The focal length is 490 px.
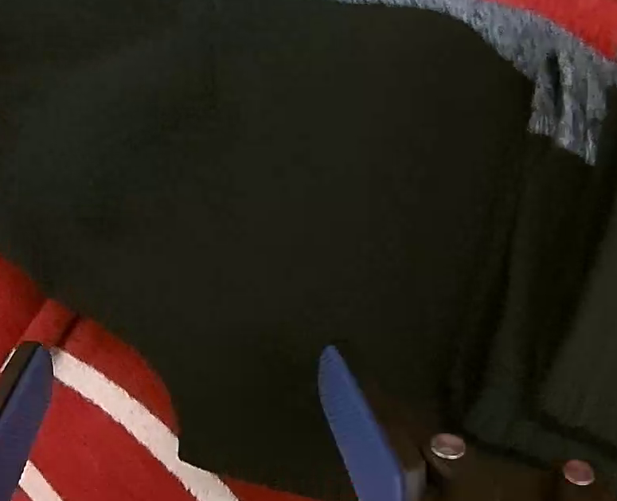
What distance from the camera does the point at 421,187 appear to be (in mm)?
172

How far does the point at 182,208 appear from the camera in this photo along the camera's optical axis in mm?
174

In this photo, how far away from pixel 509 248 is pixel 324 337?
7.2 cm

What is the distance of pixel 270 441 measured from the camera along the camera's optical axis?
150 mm

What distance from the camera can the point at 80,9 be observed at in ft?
0.572

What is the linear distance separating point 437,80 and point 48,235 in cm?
16.0

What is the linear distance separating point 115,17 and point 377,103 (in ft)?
0.374

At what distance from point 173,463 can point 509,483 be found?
0.129 m

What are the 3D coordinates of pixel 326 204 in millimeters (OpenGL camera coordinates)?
(7, 16, -173)

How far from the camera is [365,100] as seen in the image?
17.7 cm

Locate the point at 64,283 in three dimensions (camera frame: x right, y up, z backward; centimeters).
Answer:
(-9.1, -1.4, -16.9)

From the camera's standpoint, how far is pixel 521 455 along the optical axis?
152 mm

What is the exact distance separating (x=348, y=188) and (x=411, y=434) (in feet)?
0.347

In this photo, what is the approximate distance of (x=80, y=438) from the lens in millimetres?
175

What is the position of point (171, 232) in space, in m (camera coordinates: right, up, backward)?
(-0.049, 0.006, -0.172)

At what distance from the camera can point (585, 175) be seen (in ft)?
0.500

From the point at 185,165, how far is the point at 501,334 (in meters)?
0.129

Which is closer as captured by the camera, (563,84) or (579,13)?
(563,84)

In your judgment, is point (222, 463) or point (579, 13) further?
point (579, 13)

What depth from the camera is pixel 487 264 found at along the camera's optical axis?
0.164m
